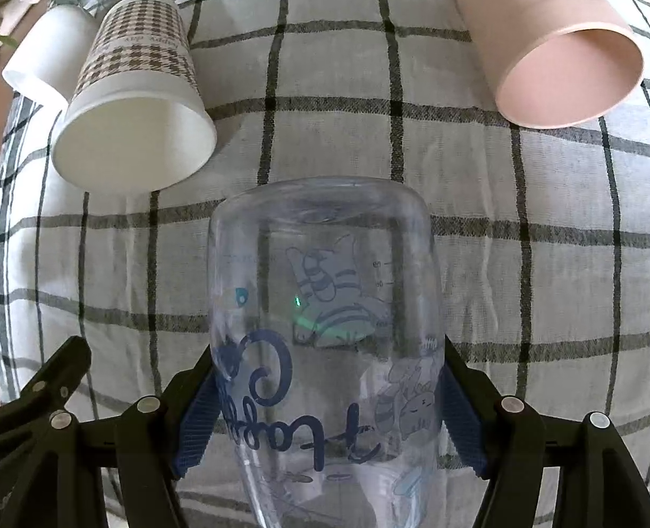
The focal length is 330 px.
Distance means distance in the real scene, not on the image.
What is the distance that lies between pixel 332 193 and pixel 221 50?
0.136 metres

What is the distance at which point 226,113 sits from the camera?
0.146 metres

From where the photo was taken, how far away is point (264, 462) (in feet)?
0.252

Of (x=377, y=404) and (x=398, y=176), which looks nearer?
(x=377, y=404)

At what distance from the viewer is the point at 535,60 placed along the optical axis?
0.113 m

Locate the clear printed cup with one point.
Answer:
(325, 340)

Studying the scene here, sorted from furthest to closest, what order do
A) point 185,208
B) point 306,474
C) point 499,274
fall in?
point 185,208
point 499,274
point 306,474

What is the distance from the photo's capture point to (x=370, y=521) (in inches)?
2.93

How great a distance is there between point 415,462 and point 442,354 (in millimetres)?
34

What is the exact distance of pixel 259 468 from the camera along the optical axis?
0.254 feet

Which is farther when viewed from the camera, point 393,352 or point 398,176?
point 398,176

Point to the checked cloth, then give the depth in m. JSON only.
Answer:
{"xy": [563, 261], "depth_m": 0.119}

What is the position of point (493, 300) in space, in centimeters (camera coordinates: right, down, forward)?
(7.0, 1.6, 12.4)

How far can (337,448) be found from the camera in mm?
75

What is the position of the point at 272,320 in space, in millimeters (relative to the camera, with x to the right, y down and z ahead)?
(-13, 14, 77)

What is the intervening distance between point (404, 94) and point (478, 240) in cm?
7.4

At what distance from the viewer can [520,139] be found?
12.4 centimetres

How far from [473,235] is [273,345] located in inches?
3.72

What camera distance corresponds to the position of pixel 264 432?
0.076 metres
